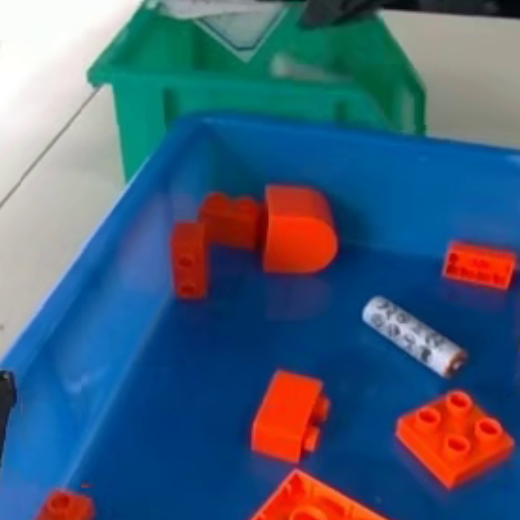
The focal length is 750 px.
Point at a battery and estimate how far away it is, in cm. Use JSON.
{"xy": [384, 316], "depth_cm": 30.4}
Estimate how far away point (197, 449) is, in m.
0.27
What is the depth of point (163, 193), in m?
0.32
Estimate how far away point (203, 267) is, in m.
0.32
